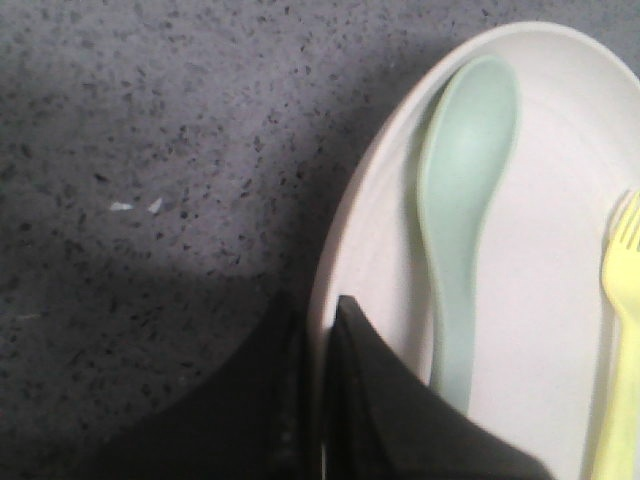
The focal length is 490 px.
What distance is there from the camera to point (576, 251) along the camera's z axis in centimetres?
21.4

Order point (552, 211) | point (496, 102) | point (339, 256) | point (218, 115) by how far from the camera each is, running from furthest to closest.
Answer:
1. point (552, 211)
2. point (496, 102)
3. point (218, 115)
4. point (339, 256)

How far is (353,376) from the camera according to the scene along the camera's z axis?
84 mm

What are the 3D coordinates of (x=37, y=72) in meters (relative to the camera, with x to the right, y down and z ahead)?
(-0.065, -0.033, 0.114)

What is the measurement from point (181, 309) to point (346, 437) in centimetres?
5.8

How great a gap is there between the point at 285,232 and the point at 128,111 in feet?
0.172

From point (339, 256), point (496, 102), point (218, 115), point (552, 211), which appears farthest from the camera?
point (552, 211)

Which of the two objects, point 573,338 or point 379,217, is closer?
point 379,217

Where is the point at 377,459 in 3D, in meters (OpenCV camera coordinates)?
(0.007, 0.031, 0.063)

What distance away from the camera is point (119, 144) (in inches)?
4.79

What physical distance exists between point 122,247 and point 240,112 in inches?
1.96

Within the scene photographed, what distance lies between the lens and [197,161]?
5.19 inches

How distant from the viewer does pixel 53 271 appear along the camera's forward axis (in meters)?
0.110

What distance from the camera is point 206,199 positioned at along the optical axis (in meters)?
0.132

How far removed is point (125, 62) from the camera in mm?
125

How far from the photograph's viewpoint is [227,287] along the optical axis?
0.432ft

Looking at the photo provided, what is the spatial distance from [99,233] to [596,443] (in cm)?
21.8

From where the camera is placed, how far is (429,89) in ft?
0.450

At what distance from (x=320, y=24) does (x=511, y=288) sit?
12.0 centimetres

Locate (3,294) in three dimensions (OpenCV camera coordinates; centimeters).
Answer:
(-6.7, 1.6, 10.5)

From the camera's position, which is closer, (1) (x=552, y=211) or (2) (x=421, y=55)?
(2) (x=421, y=55)

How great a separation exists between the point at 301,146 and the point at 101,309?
0.071 meters

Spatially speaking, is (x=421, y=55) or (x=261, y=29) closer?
(x=261, y=29)
